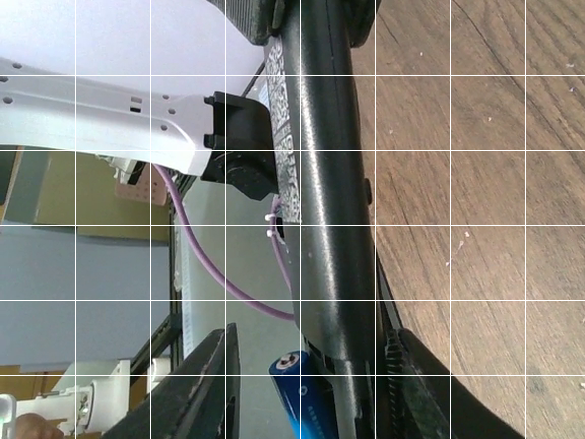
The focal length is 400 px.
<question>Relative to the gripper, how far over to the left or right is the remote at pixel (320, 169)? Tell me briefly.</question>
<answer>Close to 2 millimetres left.</answer>
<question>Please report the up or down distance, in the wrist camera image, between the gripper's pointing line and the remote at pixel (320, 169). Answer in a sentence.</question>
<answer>Go 47 millimetres up.</answer>
